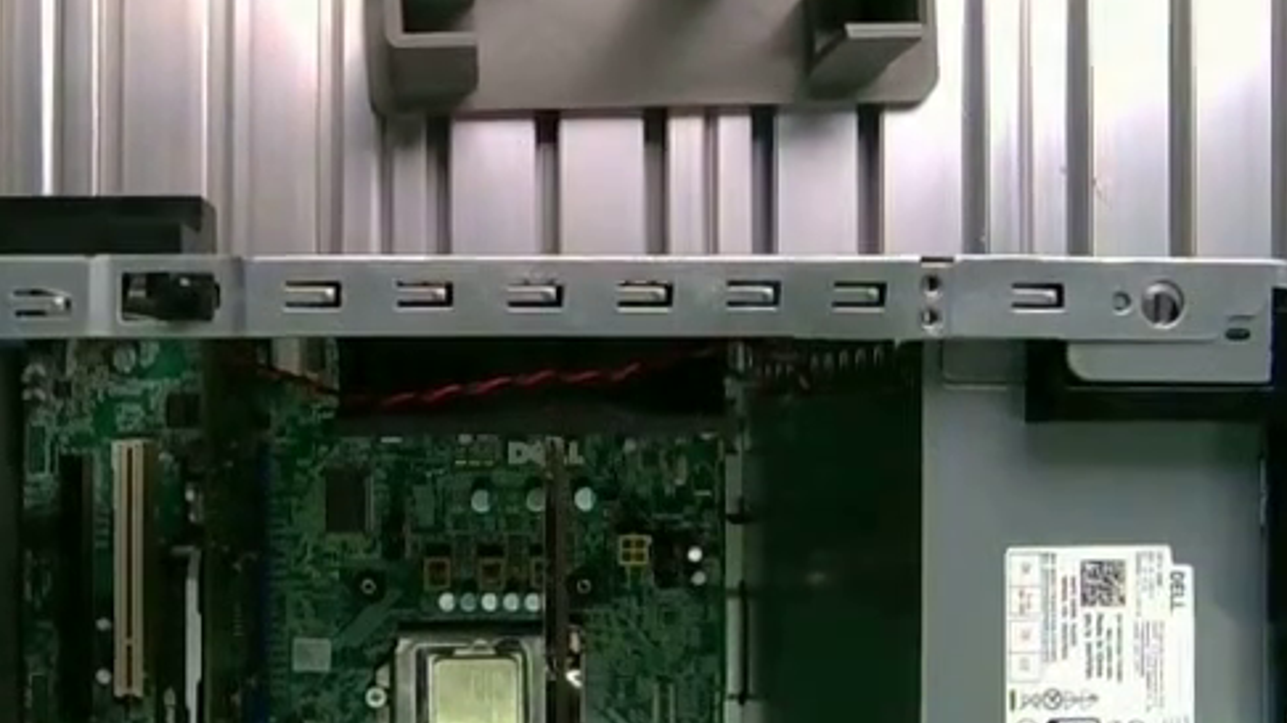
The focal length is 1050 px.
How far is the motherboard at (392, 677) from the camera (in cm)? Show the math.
True size ≈ 24.3 cm
Endpoints: (25, 677), (724, 677)
Apparent size = 724 − 25 = 699 px
Depth = focal length × true size / apparent size = 1050 × 24.3 / 699 = 36.5 cm
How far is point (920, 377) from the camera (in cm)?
22.9
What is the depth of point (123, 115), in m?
0.377
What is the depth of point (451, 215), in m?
0.380
